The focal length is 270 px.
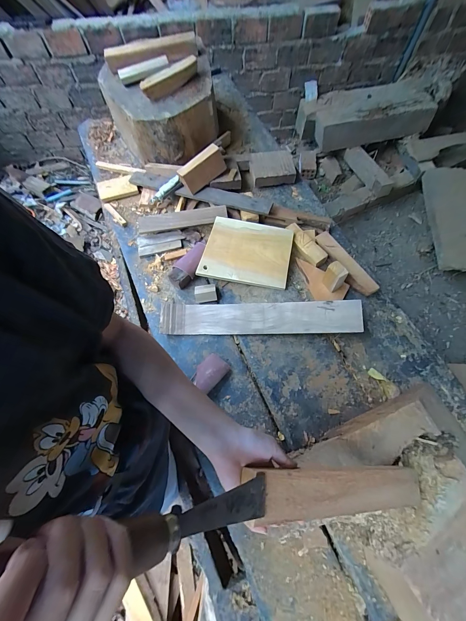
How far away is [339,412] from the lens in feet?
2.080

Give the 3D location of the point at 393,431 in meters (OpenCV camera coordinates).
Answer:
(0.283, 0.212, 0.471)

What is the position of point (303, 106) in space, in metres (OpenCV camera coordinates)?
(0.444, -1.293, 1.694)

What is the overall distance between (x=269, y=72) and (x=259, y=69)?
0.076m

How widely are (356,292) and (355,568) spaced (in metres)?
0.608

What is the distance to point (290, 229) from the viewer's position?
0.807 metres

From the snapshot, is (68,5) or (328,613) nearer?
(328,613)

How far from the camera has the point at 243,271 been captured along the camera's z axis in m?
0.752

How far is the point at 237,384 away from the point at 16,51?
1848 millimetres

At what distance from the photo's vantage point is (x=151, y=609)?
0.875 metres

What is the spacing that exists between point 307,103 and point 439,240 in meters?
1.126

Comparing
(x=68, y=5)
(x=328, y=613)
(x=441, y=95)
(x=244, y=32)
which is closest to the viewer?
(x=328, y=613)

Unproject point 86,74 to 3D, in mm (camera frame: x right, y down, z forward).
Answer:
(-736, -1182, 1341)

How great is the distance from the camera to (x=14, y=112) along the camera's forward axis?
4.869 ft

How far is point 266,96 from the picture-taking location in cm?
171.9

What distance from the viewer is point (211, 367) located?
26.01 inches

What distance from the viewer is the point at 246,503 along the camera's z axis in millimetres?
256

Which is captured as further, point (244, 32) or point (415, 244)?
point (415, 244)

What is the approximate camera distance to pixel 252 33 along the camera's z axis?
1227 millimetres

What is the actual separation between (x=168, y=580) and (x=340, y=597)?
2.442ft

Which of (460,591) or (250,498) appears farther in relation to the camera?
(460,591)

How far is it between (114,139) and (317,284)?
950mm

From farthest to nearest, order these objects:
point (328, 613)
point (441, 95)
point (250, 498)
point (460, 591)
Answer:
1. point (441, 95)
2. point (328, 613)
3. point (460, 591)
4. point (250, 498)
